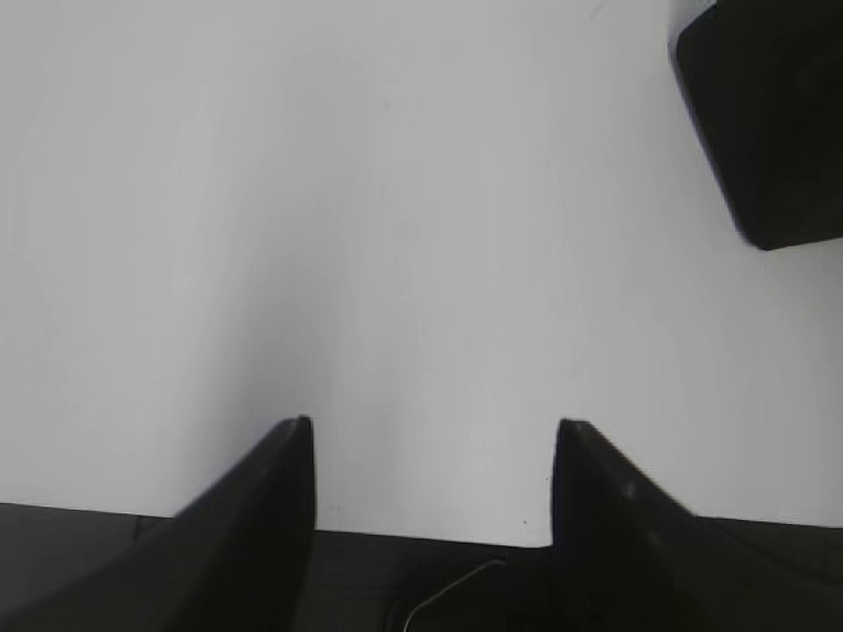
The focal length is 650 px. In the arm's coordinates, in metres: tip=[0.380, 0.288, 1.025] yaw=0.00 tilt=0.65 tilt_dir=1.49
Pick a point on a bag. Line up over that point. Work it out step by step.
Bag: pixel (771, 119)
Spot straight below the gripper: (397, 481)
Gap right in the image ≈ 0.198 m
Gap up in the image ≈ 0.194 m
Image right, in the arm's axes = (cos(yaw), sin(yaw)) = (cos(0.00), sin(0.00)) = (1.000, 0.000)
Image up, in the arm's axes = (-sin(yaw), cos(yaw)) = (0.000, 1.000)
Move = gap right × image right + gap up × image up = 0.198 × (1.000, 0.000) + 0.194 × (0.000, 1.000) = (0.198, 0.194) m
New position = tip + move = (0.380, 0.288) + (0.198, 0.194) = (0.578, 0.482) m
Length of the move = √(0.198² + 0.194²) = 0.277 m
Lined up to begin with (within 0.02 m)? 0.277 ≥ 0.02, so no
